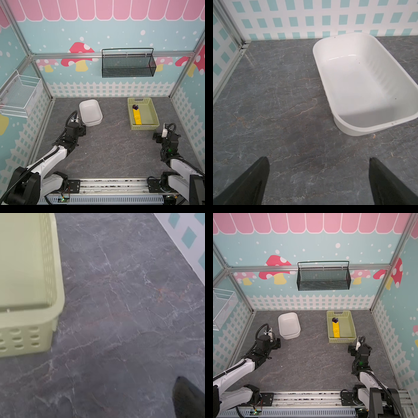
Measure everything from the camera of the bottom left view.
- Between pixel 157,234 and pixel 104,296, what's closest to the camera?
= pixel 104,296
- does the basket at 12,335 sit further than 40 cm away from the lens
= No
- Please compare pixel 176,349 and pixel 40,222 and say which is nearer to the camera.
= pixel 176,349
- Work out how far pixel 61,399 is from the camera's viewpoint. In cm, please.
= 18.8
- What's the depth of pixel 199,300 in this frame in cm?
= 28.7
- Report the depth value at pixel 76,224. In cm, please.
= 32.2
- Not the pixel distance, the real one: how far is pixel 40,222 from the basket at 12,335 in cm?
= 20.1
